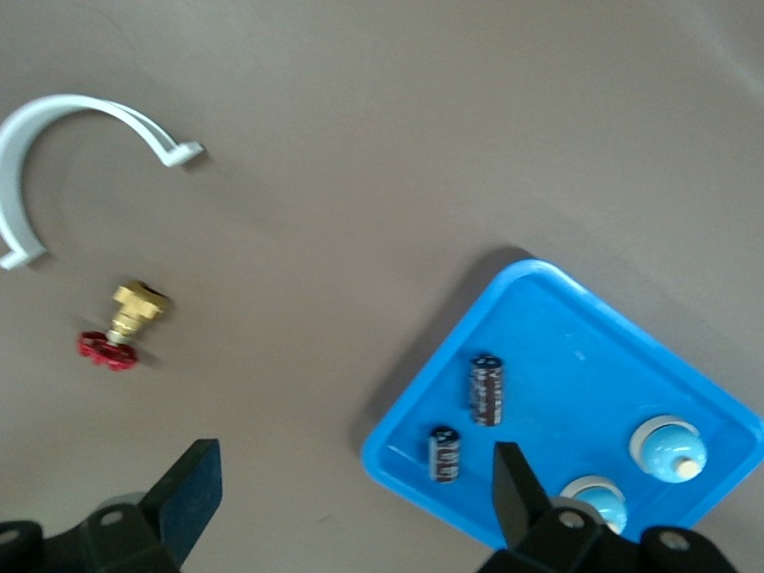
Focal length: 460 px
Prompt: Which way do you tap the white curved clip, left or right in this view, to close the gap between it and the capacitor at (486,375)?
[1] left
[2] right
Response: 2

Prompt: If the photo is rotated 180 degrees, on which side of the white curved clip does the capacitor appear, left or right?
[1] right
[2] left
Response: 2

